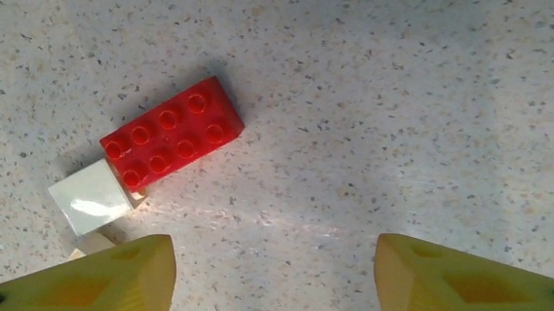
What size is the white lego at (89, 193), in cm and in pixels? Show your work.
Actual span: about 3.1 cm
Edge pixels: (77, 171), (105, 223)
Apparent span = sqrt((105 - 77)^2 + (223 - 171)^2) = 59 px
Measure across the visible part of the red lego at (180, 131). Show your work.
Actual span: about 6.6 cm
Edge pixels: (115, 169), (231, 102)
Apparent span = sqrt((231 - 115)^2 + (169 - 102)^2) = 134 px
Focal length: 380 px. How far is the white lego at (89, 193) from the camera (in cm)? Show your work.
Depth = focal length * actual span / apparent span = 380 * 3.1 / 59 = 20.0 cm
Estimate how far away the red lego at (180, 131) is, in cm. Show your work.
Depth = focal length * actual span / apparent span = 380 * 6.6 / 134 = 18.7 cm
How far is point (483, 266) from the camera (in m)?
0.071
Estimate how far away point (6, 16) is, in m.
0.200
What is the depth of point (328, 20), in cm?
18.3
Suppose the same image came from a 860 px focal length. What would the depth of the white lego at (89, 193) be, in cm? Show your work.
Depth = focal length * actual span / apparent span = 860 * 3.1 / 59 = 45.2 cm
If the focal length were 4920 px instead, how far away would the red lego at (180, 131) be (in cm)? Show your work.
Depth = focal length * actual span / apparent span = 4920 * 6.6 / 134 = 242.3 cm
